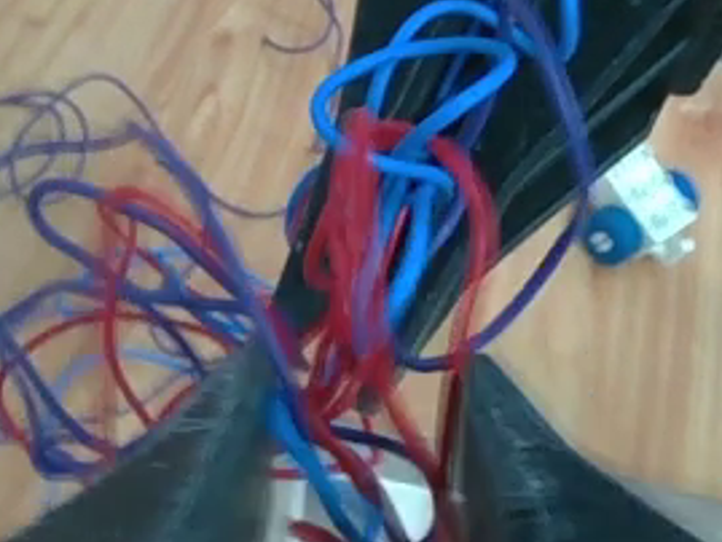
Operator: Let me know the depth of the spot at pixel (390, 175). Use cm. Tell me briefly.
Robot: The distance between the lens and the spot at pixel (390, 175) is 16.0cm.
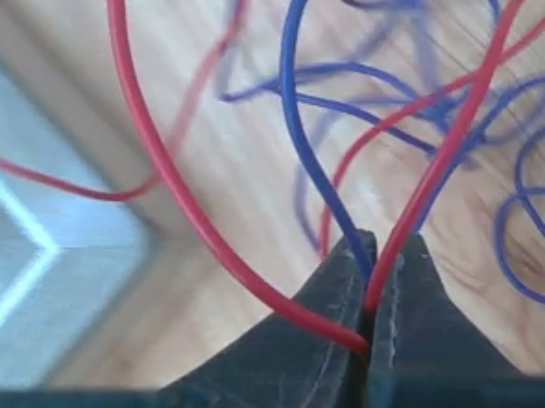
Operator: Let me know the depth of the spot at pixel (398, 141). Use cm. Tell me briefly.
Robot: The distance between the lens and the spot at pixel (398, 141) is 20.1cm.
